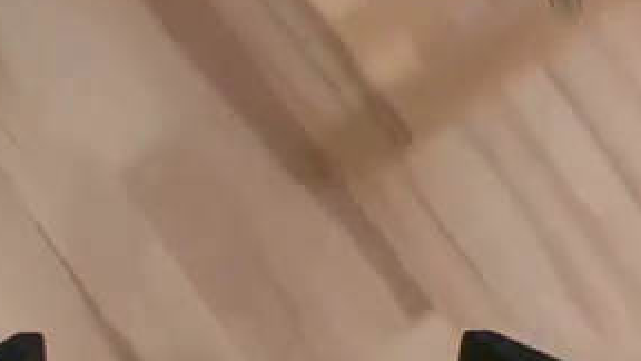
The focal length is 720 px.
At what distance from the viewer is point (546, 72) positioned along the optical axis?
397 mm

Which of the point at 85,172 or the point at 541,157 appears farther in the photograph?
the point at 541,157

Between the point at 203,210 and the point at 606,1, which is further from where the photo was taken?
the point at 203,210

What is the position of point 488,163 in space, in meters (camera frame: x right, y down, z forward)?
(0.083, -0.008, 0.391)

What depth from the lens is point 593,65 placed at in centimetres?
40.1

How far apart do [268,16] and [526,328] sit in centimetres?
20.9

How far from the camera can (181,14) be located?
1.232 ft

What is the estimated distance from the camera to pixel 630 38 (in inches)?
15.97

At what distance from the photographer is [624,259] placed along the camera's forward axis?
396 millimetres

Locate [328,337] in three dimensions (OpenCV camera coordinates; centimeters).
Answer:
(0.3, 8.1, 37.2)

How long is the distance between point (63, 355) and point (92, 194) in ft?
0.28

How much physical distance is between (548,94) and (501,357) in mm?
320

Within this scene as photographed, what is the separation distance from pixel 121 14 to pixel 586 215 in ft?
0.86

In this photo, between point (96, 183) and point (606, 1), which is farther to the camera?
point (96, 183)

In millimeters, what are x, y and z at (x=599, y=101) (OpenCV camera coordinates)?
(139, -39, 401)

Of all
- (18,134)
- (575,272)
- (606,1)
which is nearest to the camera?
(606,1)

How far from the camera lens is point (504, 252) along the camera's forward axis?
38.8 centimetres

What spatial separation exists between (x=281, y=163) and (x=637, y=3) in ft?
0.66

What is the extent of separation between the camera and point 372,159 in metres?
0.38

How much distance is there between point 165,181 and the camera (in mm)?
367

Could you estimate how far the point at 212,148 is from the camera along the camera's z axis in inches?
14.63

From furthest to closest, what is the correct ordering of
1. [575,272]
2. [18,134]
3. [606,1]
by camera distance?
[575,272] → [18,134] → [606,1]
